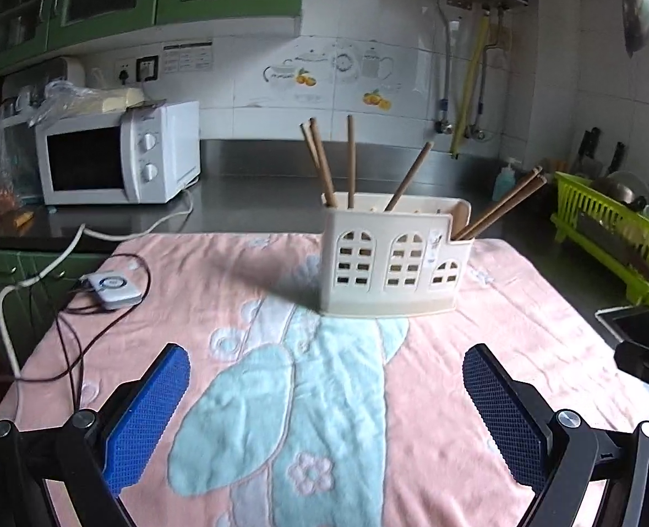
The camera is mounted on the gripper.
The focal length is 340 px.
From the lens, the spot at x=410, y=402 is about 31.0 cm away.
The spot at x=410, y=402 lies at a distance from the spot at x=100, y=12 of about 106.2 cm.
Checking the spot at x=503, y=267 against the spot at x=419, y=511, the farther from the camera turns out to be the spot at x=503, y=267.
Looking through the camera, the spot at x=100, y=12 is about 55.2 cm away.
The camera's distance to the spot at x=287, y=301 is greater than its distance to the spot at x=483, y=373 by 35.7 cm.
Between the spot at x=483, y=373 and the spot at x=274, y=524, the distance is 20.7 cm.
